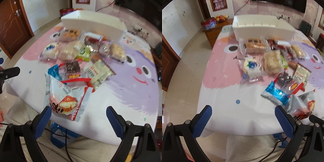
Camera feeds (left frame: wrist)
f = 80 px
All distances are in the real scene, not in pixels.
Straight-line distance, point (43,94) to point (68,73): 3.8in.
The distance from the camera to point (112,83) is 8.6in.
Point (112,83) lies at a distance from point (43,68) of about 9.0in.
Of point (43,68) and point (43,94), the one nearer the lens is point (43,94).
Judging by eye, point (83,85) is 8.4in from the camera.
